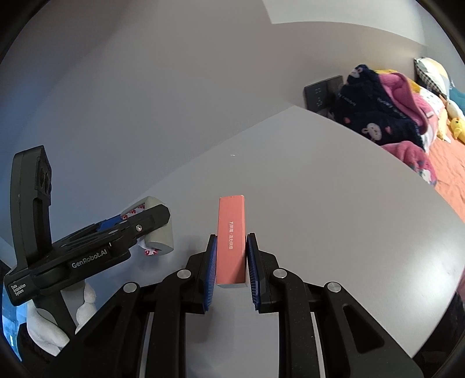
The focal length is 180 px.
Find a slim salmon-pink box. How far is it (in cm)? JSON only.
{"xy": [231, 214], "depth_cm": 12.5}
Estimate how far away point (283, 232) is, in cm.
20.7
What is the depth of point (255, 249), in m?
0.10
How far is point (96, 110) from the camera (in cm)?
22.0
